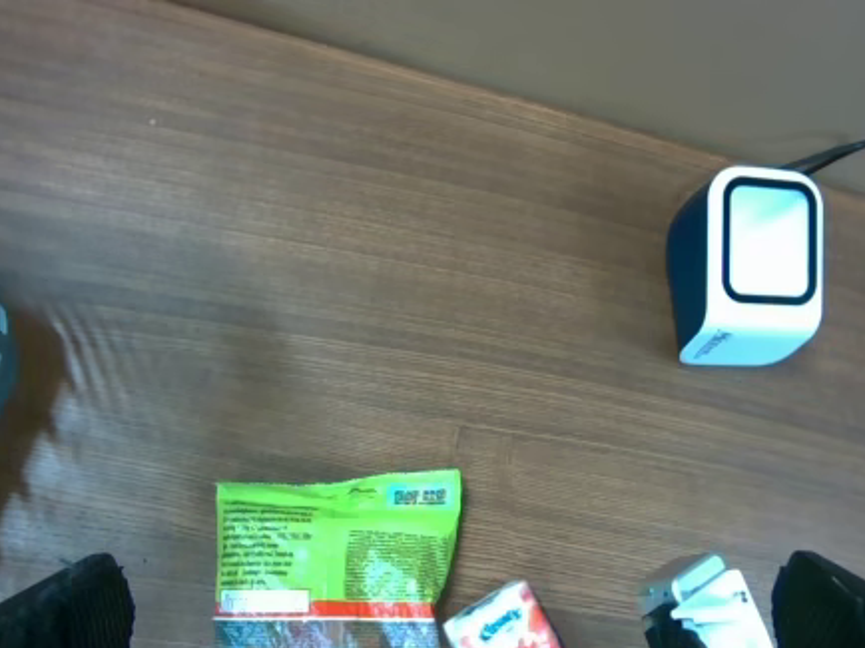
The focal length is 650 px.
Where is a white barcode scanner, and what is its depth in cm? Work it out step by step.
Pixel: (744, 236)
Edges: (675, 223), (823, 264)
Span in pixels = sqrt((823 - 675)^2 + (264 - 223)^2) = 154 px
True span: about 10.3 cm
Distance from the camera = focal length * true span / span in pixels = 650 * 10.3 / 154 = 43.5 cm
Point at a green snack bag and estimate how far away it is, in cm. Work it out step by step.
Pixel: (337, 549)
Edges: (218, 592), (439, 592)
Span in pixels = 439 - 218 = 221 px
True span: about 12.0 cm
Distance from the camera = focal length * true span / span in pixels = 650 * 12.0 / 221 = 35.3 cm
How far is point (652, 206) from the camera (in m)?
0.519
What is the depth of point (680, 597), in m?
0.280
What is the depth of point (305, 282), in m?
0.442
